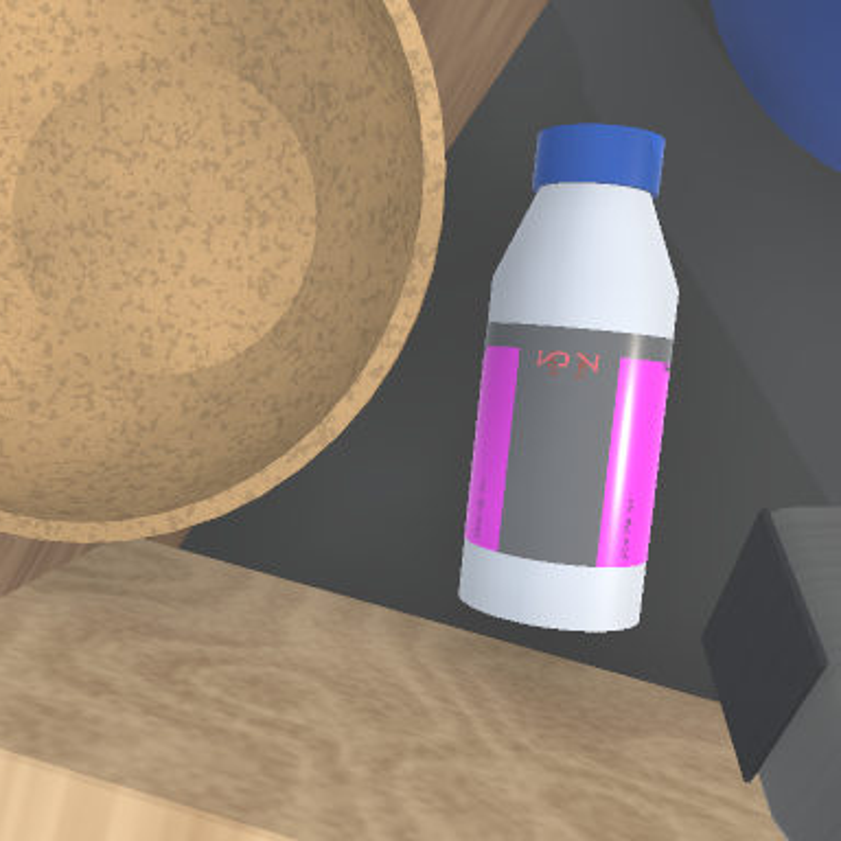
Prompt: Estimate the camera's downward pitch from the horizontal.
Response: ~86°

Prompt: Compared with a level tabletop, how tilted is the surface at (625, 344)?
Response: ~23°

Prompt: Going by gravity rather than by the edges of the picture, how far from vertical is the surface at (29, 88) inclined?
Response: ~50°

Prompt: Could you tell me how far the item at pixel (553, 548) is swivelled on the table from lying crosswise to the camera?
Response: ~84°

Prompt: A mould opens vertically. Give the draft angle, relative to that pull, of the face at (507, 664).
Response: ~0°

